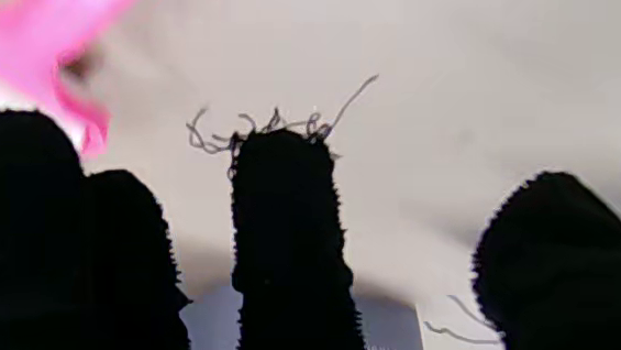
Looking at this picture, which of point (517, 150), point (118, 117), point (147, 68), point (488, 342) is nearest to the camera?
point (147, 68)

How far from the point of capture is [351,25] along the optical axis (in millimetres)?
249

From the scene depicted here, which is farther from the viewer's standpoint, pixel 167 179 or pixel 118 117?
pixel 167 179

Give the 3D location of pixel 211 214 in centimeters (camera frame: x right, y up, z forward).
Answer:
(-6.6, -2.6, 39.2)

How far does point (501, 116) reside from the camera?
0.307 meters

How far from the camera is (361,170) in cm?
34.8

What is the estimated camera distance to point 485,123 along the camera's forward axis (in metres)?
0.312

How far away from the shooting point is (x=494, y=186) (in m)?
0.368

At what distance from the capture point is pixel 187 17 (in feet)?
0.782

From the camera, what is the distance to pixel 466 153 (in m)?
0.336

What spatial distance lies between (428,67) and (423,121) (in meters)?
0.042

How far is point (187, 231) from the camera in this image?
0.416 metres

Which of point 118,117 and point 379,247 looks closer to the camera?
point 118,117

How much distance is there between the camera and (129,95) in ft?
0.910

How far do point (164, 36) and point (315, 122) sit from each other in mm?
90

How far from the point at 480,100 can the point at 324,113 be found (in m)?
0.069

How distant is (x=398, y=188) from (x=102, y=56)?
0.189m

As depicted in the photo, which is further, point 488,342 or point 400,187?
point 488,342

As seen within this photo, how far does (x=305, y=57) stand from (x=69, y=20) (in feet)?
0.350

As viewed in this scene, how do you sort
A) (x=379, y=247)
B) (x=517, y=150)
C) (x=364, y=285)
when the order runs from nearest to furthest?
1. (x=517, y=150)
2. (x=379, y=247)
3. (x=364, y=285)

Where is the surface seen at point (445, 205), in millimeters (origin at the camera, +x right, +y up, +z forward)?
(80, -20, 387)

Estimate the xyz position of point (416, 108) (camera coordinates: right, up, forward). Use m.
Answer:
(0.047, 0.030, 0.298)

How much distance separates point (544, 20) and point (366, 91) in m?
0.073
